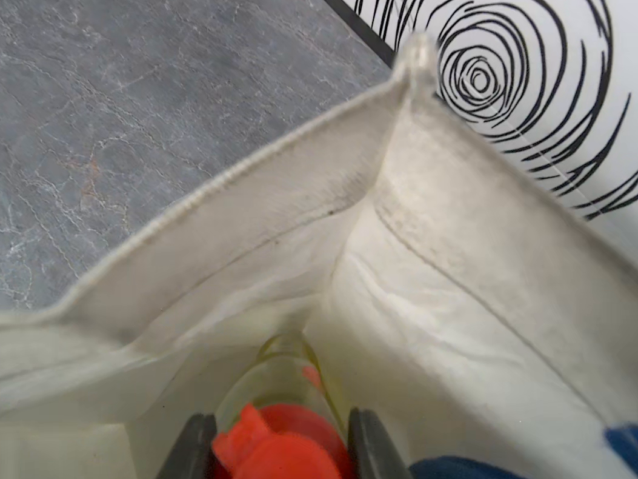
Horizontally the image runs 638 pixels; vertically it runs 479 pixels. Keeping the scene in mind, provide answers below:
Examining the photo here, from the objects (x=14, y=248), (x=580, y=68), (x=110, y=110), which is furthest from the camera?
(x=110, y=110)

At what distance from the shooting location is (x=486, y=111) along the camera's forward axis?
392 mm

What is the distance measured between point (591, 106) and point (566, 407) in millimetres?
312

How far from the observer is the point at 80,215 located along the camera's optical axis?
30.2 cm

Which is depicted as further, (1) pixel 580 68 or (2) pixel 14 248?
(1) pixel 580 68

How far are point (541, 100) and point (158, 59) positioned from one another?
1.128 feet

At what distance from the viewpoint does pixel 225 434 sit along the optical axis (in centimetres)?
8.3

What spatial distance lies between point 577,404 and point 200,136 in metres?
0.321

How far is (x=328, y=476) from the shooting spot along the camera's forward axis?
0.254 ft

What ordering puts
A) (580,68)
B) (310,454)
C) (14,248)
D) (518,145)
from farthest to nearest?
(518,145), (580,68), (14,248), (310,454)

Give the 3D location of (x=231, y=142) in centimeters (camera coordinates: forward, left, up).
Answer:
(34.4, 7.8, 8.0)

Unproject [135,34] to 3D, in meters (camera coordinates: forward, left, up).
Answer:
(0.374, 0.185, 0.192)

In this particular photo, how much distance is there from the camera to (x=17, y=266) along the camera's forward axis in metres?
0.281

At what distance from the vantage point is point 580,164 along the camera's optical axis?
0.351 meters

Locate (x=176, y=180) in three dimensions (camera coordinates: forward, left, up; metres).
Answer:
(0.324, 0.119, 0.046)

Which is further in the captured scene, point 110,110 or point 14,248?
point 110,110

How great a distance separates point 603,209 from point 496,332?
330 mm

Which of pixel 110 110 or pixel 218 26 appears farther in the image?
pixel 218 26

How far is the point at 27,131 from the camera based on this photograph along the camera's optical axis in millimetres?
321

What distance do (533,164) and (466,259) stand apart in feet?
1.133

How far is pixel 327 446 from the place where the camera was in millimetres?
84

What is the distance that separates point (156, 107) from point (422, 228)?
331mm

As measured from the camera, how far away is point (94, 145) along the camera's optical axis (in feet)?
1.066
